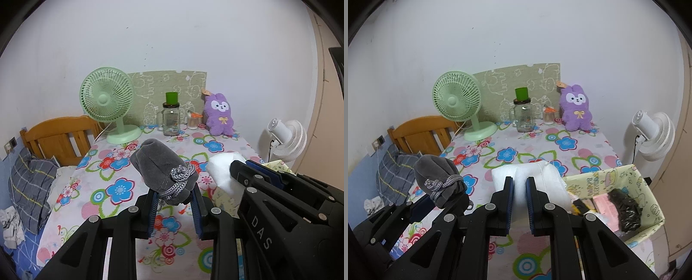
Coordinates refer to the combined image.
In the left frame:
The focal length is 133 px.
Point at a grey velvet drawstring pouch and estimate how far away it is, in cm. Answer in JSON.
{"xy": [159, 166], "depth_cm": 9.1}
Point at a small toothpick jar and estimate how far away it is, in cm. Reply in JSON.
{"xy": [193, 121], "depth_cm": 62.4}
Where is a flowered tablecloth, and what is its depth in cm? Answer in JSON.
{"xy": [120, 189], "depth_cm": 33.4}
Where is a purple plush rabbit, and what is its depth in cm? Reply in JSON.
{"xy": [219, 117], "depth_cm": 56.4}
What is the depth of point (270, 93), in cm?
61.7
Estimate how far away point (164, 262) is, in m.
0.18
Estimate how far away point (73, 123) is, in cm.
60.9
